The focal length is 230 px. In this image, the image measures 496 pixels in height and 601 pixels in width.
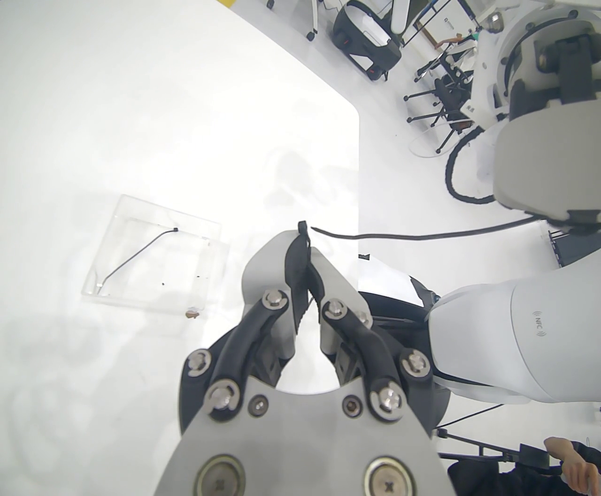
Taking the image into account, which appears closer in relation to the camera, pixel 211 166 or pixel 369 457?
pixel 369 457

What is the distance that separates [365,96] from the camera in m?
2.013

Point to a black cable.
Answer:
(422, 237)

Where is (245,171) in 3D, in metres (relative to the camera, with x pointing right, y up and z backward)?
(-0.088, 0.112, -0.328)

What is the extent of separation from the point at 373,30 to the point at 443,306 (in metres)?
2.331

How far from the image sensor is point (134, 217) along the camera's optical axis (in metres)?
0.231

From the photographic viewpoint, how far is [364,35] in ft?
5.785

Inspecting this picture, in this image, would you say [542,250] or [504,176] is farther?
[542,250]

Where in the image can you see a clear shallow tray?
(212, 263)

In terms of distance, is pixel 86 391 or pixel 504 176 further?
pixel 86 391

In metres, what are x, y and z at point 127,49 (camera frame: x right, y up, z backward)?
(-0.242, 0.269, -0.277)

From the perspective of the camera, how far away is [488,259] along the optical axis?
232.0 centimetres

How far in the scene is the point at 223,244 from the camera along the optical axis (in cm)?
27.8

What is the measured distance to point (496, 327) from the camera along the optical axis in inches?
14.73

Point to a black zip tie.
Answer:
[303,230]

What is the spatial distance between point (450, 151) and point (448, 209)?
102.8 centimetres

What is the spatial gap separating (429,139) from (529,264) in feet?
7.312

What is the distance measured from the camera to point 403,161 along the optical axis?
6.652 ft

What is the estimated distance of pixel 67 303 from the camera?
0.182 m

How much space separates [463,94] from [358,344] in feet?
10.627
